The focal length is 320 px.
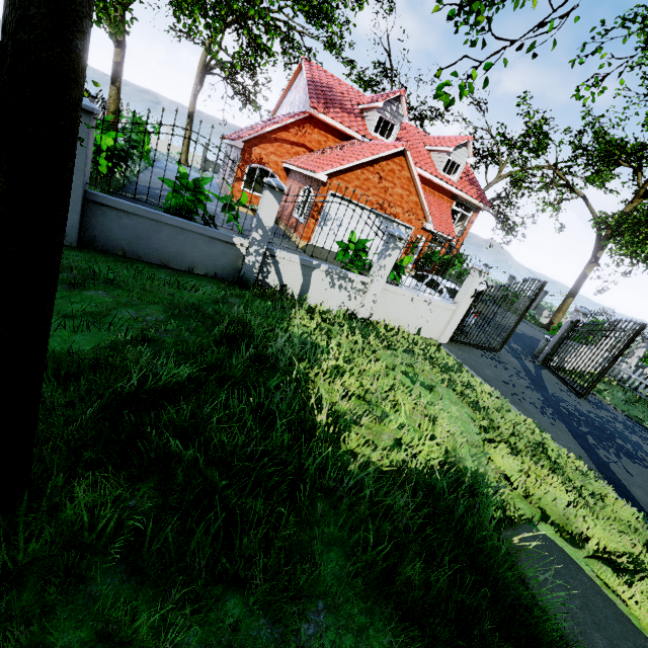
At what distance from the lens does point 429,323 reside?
10047 millimetres

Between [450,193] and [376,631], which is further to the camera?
[450,193]

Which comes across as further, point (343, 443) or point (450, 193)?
point (450, 193)

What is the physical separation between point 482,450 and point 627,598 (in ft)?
6.79

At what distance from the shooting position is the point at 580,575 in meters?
3.77

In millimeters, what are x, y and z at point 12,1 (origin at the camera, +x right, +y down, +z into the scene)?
(-1083, -1122, 1127)

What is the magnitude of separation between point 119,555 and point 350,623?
1.59 metres

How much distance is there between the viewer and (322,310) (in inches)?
307

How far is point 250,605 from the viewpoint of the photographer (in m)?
2.08

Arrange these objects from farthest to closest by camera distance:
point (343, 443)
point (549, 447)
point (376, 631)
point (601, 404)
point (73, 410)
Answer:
point (601, 404), point (549, 447), point (343, 443), point (73, 410), point (376, 631)

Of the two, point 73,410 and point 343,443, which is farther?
point 343,443

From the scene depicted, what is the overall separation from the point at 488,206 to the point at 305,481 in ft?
88.2

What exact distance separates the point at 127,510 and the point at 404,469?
2.79m

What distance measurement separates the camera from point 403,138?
22.3 m

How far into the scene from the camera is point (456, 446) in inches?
177

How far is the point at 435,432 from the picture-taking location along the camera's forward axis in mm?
4492

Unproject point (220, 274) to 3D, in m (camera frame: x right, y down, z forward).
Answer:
(-2.29, -1.08, 7.16)

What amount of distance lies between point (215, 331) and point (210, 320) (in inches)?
18.5

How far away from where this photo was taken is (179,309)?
17.0 ft

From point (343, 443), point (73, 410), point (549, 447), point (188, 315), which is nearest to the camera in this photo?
point (73, 410)

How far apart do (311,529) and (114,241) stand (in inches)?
242

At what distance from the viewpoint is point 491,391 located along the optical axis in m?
8.09

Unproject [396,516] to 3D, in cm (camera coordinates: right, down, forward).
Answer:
(64, 171, 288)
